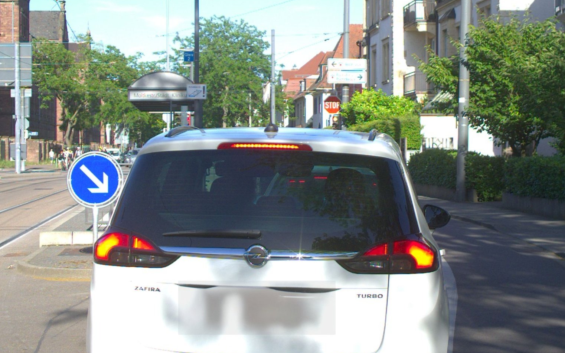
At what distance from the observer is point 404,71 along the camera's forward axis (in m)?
67.5

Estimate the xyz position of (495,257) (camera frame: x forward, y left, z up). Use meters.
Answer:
(18.77, -3.12, -1.18)

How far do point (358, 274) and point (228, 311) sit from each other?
0.62 meters

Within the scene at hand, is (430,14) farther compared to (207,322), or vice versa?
(430,14)

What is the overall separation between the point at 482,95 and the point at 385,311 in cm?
3045

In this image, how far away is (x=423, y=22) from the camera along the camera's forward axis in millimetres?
64750

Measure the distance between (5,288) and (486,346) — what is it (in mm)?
6039

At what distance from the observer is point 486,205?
32243mm

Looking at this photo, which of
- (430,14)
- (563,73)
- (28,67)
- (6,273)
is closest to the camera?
(6,273)

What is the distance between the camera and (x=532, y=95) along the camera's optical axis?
114ft

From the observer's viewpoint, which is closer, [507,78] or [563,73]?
[563,73]

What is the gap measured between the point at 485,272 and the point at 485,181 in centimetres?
1822

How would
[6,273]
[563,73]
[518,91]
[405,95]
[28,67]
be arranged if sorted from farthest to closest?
[28,67] → [405,95] → [518,91] → [563,73] → [6,273]

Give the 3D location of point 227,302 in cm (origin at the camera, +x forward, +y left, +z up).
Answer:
(586, 25, -58)

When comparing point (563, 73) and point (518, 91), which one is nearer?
point (563, 73)

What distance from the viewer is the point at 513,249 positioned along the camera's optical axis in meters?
20.3

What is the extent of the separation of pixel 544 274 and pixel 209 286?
36.6 ft

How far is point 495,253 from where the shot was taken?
19.4 metres

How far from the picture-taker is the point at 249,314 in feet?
19.4

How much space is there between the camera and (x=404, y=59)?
220ft

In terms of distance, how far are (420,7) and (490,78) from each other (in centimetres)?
3160

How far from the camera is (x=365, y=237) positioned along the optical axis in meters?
5.89

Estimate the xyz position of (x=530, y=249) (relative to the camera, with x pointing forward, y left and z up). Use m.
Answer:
(20.25, -3.93, -1.15)
